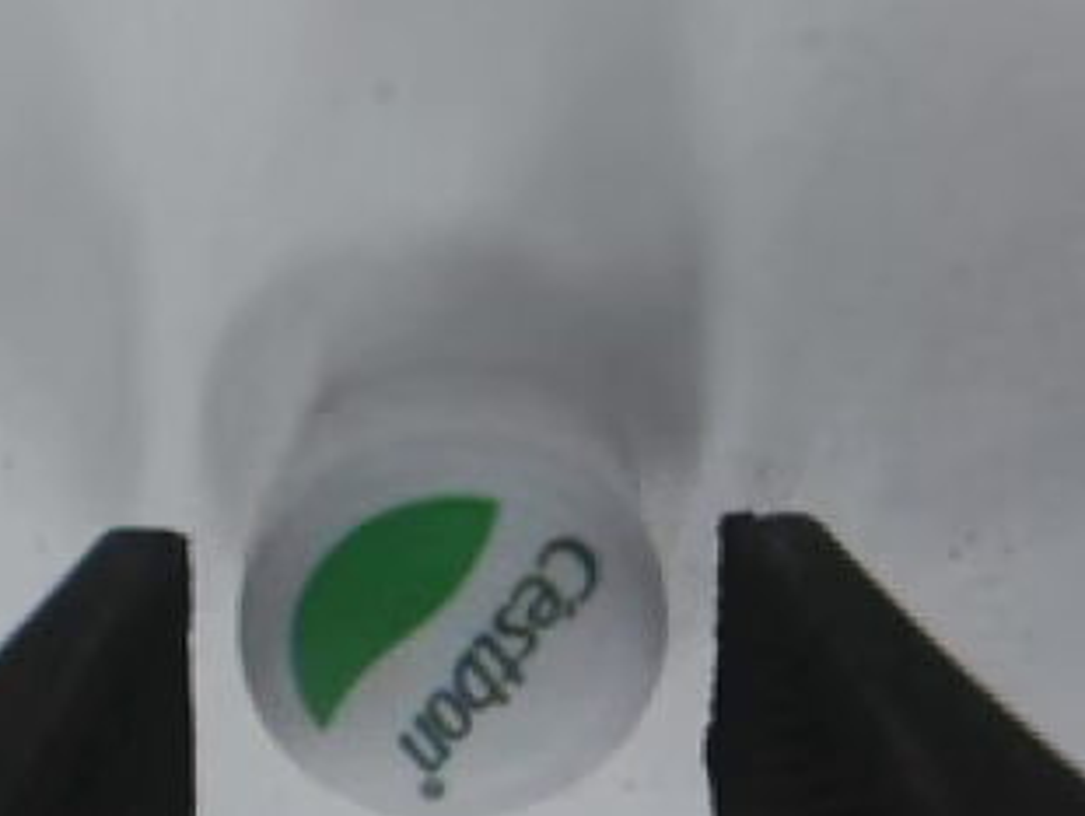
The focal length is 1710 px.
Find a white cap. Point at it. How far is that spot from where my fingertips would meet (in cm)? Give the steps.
Where the fingertips would meet: pixel (463, 653), depth ≈ 12.1 cm
White cap: pixel (453, 604), depth ≈ 11.5 cm
Ahead = object depth − fingertip depth = 11.5 − 12.1 = -0.6 cm
Right of the fingertips ≈ -0.1 cm
Down from the fingertips ≈ -0.5 cm
Straight-line distance = √(ahead² + right² + down²) = √((-0.6)² + (-0.1)² + (-0.5)²) = 0.8 cm
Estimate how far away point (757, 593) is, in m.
0.10
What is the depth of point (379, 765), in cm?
11.9
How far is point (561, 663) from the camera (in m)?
0.12
